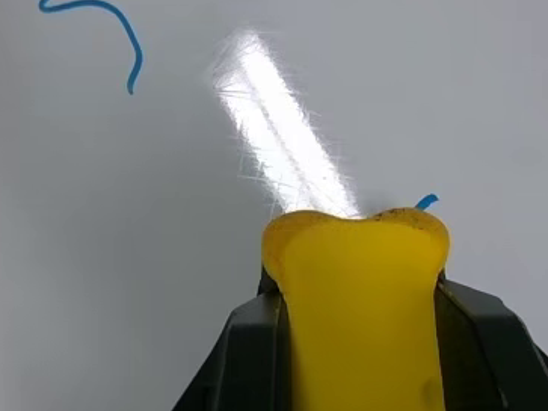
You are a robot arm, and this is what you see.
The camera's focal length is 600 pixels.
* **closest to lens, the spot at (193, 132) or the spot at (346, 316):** The spot at (346, 316)
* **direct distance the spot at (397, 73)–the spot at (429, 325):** 8.8 centimeters
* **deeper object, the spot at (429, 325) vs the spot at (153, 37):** The spot at (153, 37)
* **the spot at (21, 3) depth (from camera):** 17.3 centimeters
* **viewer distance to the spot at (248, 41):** 16.5 centimeters
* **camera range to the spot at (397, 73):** 16.0 centimeters
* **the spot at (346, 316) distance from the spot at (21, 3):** 13.6 centimeters
